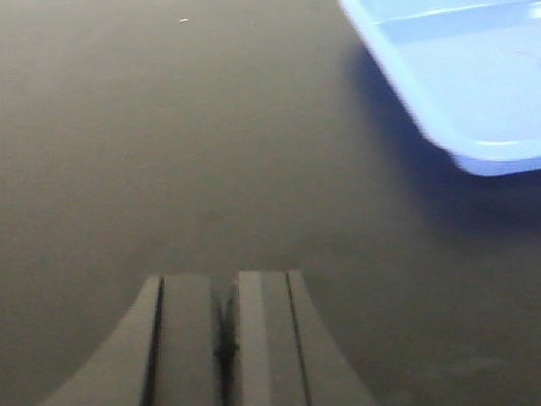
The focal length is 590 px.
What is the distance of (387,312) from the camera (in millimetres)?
270

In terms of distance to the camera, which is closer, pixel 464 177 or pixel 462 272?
pixel 462 272

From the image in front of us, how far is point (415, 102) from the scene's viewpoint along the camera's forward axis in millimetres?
345

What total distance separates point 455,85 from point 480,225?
0.449 feet

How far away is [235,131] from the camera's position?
39.5cm

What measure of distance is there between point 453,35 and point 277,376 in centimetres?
43.1

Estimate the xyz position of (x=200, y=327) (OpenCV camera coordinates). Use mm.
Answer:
(-11, 20, 97)

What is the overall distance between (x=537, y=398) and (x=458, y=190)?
121 millimetres

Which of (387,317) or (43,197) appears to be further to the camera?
(43,197)

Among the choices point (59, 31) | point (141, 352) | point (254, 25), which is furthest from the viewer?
point (59, 31)

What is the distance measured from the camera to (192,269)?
0.985 ft

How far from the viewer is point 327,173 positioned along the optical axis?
0.35 m

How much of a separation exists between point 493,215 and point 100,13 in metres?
0.45

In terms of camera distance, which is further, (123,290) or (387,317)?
(123,290)

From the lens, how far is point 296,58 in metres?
0.47

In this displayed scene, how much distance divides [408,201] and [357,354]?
0.334ft

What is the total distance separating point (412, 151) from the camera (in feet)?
1.17

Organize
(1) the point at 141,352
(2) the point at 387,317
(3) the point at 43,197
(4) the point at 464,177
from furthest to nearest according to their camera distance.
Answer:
(3) the point at 43,197 > (4) the point at 464,177 > (2) the point at 387,317 > (1) the point at 141,352

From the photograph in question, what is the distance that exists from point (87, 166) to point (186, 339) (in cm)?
30.7

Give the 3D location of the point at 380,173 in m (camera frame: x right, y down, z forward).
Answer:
(0.063, -0.017, 0.345)

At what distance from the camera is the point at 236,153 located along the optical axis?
1.234 feet

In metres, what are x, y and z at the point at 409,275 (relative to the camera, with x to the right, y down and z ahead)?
(0.064, 0.034, 0.286)

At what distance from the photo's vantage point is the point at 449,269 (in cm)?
28.6
